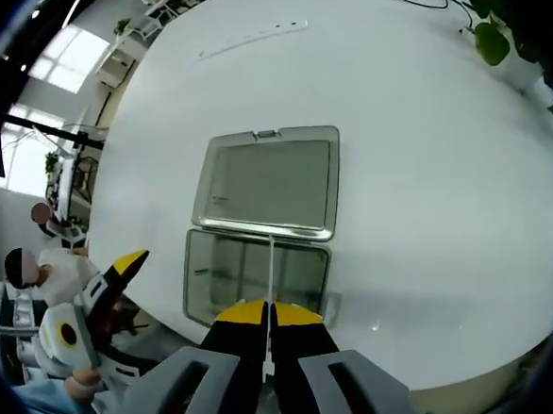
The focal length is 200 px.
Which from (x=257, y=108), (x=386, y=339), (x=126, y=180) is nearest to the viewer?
(x=386, y=339)

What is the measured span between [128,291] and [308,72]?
55.1cm

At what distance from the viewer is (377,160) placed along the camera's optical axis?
0.194 metres

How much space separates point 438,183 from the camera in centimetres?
16.4

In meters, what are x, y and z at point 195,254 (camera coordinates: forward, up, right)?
(0.223, -0.057, -0.097)

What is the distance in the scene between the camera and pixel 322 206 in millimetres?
183

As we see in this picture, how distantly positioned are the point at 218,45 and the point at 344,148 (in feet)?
1.280

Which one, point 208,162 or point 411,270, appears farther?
point 208,162

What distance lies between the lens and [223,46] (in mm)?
326

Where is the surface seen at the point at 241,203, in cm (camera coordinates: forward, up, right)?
(21.6, 0.4, -3.9)

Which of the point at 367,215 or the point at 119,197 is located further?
the point at 119,197

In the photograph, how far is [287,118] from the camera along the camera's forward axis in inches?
9.47

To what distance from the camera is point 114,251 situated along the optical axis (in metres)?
0.371

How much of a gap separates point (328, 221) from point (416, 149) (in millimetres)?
135

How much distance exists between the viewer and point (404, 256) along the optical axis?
0.561ft

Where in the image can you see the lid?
(269, 185)

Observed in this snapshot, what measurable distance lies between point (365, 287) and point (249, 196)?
0.157 m

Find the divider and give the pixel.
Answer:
(271, 265)

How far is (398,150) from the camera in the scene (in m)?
0.186
